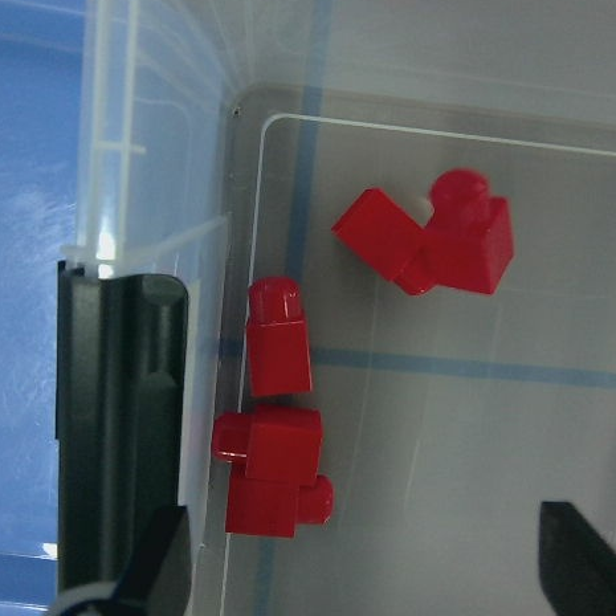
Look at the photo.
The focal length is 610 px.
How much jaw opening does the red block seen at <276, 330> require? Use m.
It's about 0.030 m across.

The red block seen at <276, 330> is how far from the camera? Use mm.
309 mm or so.

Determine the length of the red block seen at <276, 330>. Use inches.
Roughly 2.4 in.

